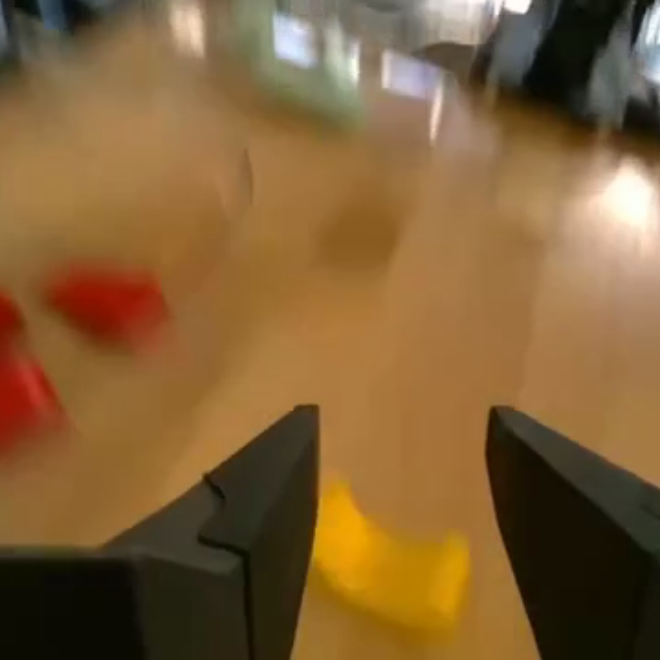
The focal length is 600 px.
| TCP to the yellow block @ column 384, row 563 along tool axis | 106 millimetres. |
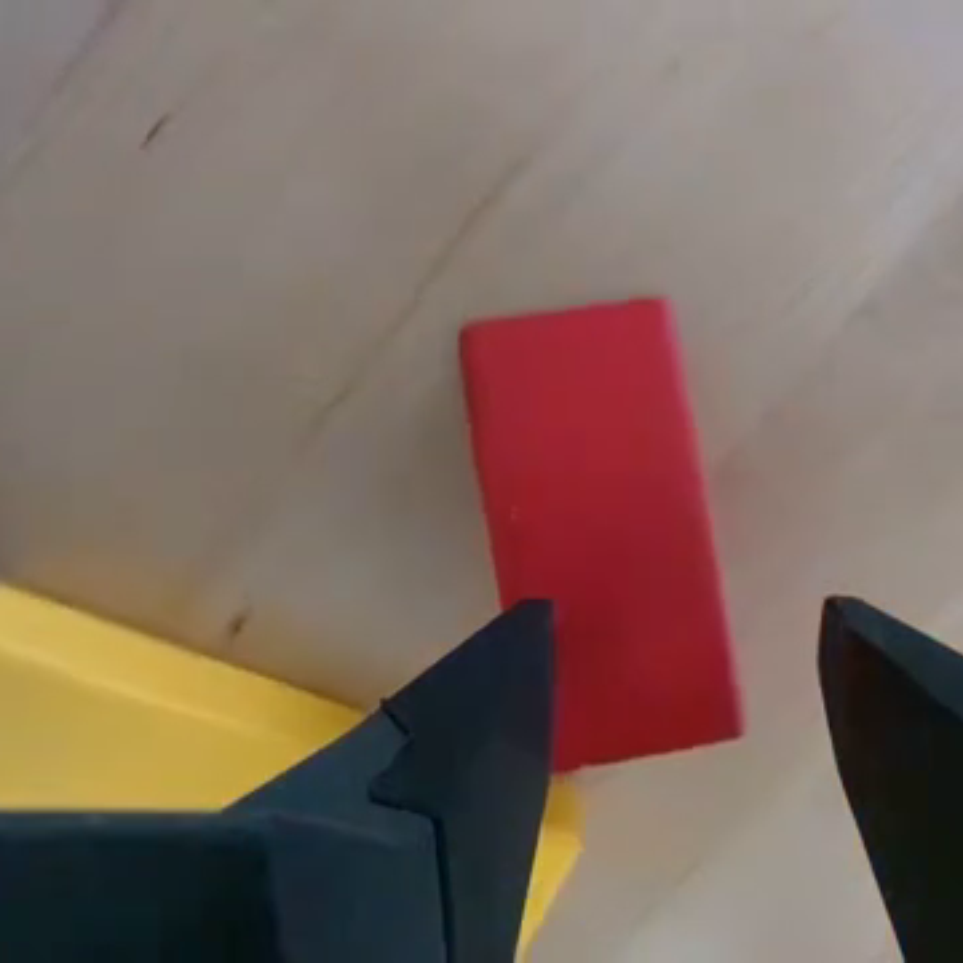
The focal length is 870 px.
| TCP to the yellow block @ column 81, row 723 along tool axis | 9 millimetres. |
